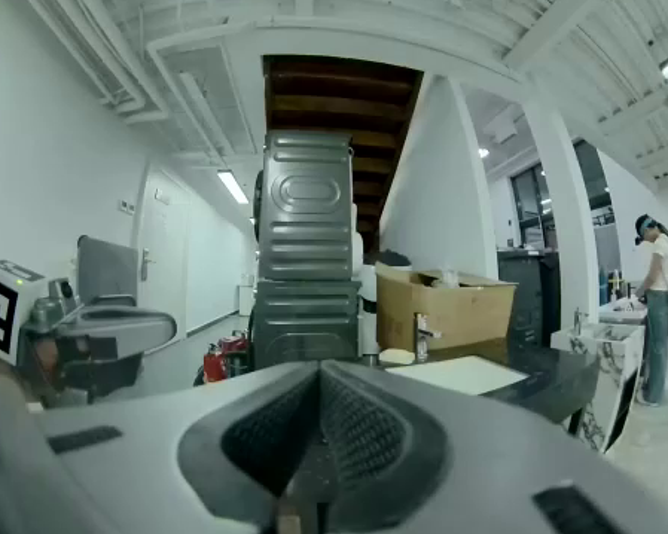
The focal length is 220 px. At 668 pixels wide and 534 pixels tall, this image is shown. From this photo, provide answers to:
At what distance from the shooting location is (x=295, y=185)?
3.638ft

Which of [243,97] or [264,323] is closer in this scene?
[264,323]

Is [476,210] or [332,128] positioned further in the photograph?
[332,128]

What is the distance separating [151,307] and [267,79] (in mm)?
2507

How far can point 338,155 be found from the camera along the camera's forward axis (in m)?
1.158

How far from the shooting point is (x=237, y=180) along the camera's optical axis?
9.690ft

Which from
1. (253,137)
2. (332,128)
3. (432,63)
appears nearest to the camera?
(432,63)

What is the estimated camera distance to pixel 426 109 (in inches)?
66.50

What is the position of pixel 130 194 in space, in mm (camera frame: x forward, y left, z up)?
(1591, 1931, 669)

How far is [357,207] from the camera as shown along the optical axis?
2.635 meters

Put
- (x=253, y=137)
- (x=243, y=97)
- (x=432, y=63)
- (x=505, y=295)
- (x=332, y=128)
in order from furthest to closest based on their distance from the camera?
(x=253, y=137)
(x=332, y=128)
(x=243, y=97)
(x=432, y=63)
(x=505, y=295)

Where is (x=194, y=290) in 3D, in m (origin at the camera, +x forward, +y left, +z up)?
(3.023, 2.094, -0.384)

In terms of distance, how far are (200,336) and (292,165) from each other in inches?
114.47

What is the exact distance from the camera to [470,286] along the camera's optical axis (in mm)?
995

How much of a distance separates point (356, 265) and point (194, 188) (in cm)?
301.1

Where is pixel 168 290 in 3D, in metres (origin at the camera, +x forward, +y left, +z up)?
(2.377, 2.033, -0.323)

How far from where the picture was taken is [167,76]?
41.16 inches

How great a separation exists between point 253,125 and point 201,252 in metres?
2.244

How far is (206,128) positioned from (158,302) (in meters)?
1.993

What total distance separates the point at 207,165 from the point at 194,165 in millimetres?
193

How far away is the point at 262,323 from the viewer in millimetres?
1050

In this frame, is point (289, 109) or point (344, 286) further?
point (289, 109)

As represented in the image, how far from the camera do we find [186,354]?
7.190ft
